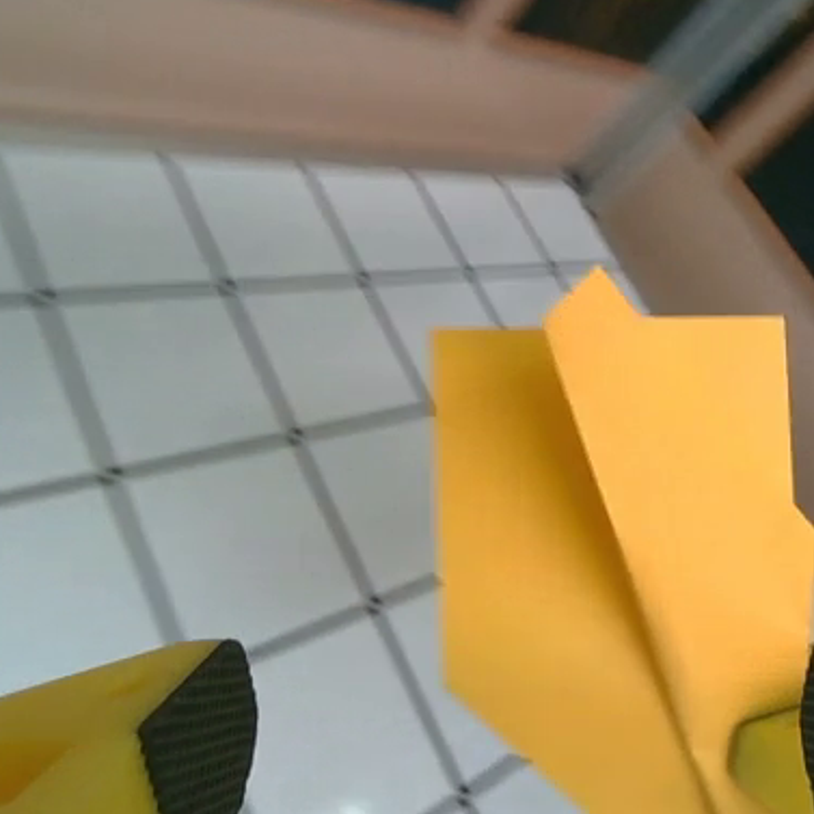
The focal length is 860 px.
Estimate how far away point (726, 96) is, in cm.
79.1
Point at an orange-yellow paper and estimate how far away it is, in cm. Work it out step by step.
Location: (629, 549)
Endpoints: (443, 585), (812, 573)
Size in pixels = √((812 - 443)² + (585 - 573)²) = 369 px
True size ≈ 9.7 cm
Distance = focal length · true size / size in pixels = 860 · 9.7 / 369 = 22.6 cm
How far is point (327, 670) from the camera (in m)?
0.399
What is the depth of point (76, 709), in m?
0.074
